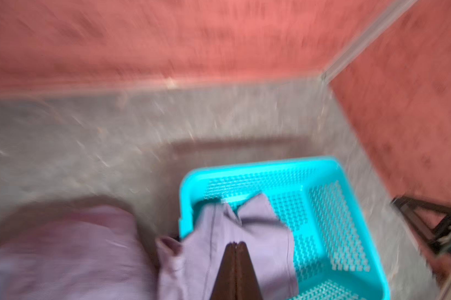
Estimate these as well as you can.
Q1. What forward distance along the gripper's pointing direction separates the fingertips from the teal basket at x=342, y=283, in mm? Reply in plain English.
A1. 156 mm more.

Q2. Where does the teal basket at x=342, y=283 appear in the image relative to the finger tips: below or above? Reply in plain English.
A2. In the image, the teal basket at x=342, y=283 is below the finger tips.

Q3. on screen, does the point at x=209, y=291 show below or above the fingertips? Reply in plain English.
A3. In the photo, the point at x=209, y=291 is below the fingertips.

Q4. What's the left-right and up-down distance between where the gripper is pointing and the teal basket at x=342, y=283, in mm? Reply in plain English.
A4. 219 mm to the right and 315 mm down.

